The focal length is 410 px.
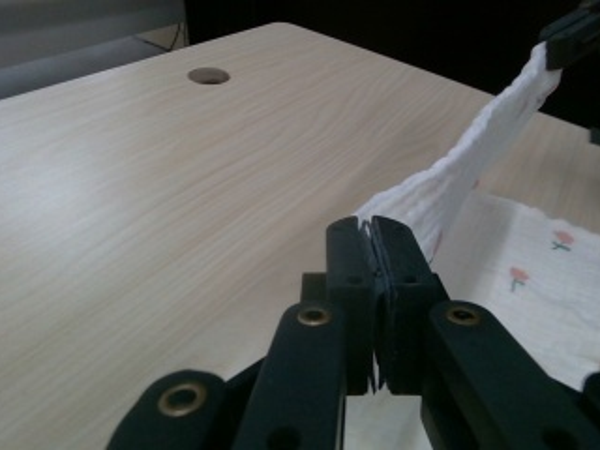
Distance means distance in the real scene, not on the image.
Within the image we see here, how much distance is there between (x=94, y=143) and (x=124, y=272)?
0.533 feet

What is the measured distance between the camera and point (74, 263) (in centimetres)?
27.2

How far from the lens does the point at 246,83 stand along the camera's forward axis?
0.491m

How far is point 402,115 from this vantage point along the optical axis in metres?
0.472

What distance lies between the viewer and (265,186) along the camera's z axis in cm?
35.0

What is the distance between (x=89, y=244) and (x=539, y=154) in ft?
1.462

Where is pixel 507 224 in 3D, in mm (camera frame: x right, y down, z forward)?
(180, -1, 341)

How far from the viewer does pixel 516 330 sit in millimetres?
261

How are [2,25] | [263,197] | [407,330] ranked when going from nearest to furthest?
[407,330] → [263,197] → [2,25]

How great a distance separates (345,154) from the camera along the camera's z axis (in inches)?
15.66

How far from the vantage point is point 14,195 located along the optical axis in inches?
12.40

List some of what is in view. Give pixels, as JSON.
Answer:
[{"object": "cloth", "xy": [454, 179]}]

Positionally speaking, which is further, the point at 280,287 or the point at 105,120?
the point at 105,120

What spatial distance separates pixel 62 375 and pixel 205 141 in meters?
0.237

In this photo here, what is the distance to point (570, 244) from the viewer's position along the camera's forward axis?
0.330m

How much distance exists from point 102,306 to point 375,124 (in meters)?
0.326

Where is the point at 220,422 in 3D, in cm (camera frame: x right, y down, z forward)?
(-1.1, 2.7, 5.7)

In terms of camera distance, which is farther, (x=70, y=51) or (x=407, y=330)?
(x=70, y=51)
